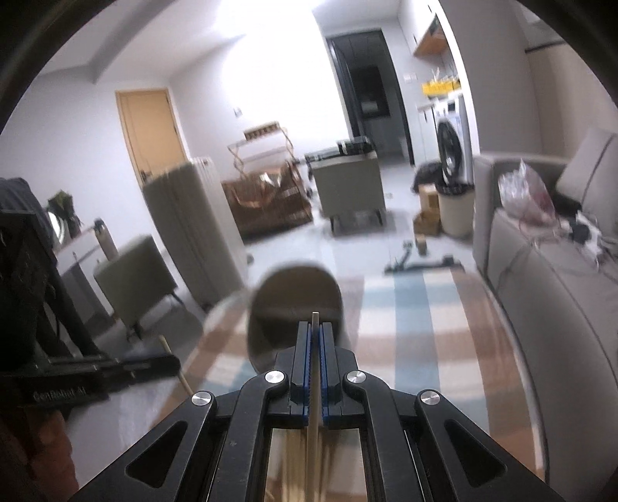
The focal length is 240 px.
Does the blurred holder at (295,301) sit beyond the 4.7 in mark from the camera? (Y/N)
Y

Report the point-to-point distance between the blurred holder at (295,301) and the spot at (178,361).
5.9 in

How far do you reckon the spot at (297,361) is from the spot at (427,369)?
11.3 in

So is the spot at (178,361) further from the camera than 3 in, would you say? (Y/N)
Y

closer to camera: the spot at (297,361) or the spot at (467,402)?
The spot at (297,361)

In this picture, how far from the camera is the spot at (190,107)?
90.0 in

